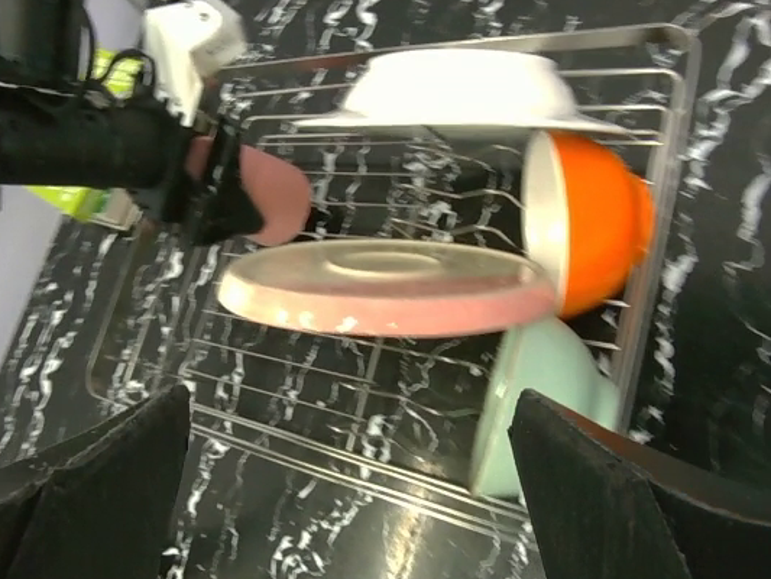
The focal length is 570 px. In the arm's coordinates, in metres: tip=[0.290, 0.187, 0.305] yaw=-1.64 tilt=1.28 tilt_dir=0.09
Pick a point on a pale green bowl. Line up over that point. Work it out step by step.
Pale green bowl: pixel (543, 358)
Going straight down, the gripper lands at: (498, 471)
Offset right in the image ≈ 0.028 m
Offset up in the image ≈ 0.054 m
Image right, in the arm's axes = (cos(yaw), sin(yaw)) = (cos(-1.64), sin(-1.64)) = (-0.069, -0.998)
Image up, in the arm's axes = (-sin(yaw), cos(yaw)) = (0.998, -0.069)
Move = offset right * image right + offset up * image up = 0.028 * (-0.069, -0.998) + 0.054 * (0.998, -0.069) = (0.052, -0.032) m
Target = tip + move = (0.290, 0.187) + (0.052, -0.032) = (0.342, 0.155) m
Distance to move = sqrt(0.052^2 + (-0.032)^2) = 0.061 m
Lined up already (within 0.02 m)? 0.061 >= 0.02, so no
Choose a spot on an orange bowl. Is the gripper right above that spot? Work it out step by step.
Orange bowl: pixel (588, 207)
Going straight down, the gripper lands at: (498, 471)
Offset right in the image ≈ 0.062 m
Offset up in the image ≈ 0.131 m
Image right, in the arm's axes = (cos(yaw), sin(yaw)) = (cos(-1.64), sin(-1.64)) = (-0.069, -0.998)
Image up, in the arm's axes = (-sin(yaw), cos(yaw)) = (0.998, -0.069)
Move = offset right * image right + offset up * image up = 0.062 * (-0.069, -0.998) + 0.131 * (0.998, -0.069) = (0.126, -0.071) m
Target = tip + move = (0.290, 0.187) + (0.126, -0.071) = (0.416, 0.116) m
Distance to move = sqrt(0.126^2 + (-0.071)^2) = 0.145 m
Lined up (within 0.02 m)? 0.145 >= 0.02, so no
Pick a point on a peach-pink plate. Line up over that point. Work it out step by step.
Peach-pink plate: pixel (376, 287)
Going straight down, the gripper lands at: (498, 471)
Offset right in the image ≈ -0.042 m
Offset up in the image ≈ 0.090 m
Image right, in the arm's axes = (cos(yaw), sin(yaw)) = (cos(-1.64), sin(-1.64)) = (-0.069, -0.998)
Image up, in the arm's axes = (-sin(yaw), cos(yaw)) = (0.998, -0.069)
Move = offset right * image right + offset up * image up = -0.042 * (-0.069, -0.998) + 0.090 * (0.998, -0.069) = (0.093, 0.036) m
Target = tip + move = (0.290, 0.187) + (0.093, 0.036) = (0.383, 0.223) m
Distance to move = sqrt(0.093^2 + 0.036^2) = 0.100 m
Lined up already (within 0.02 m)? 0.100 >= 0.02, so no
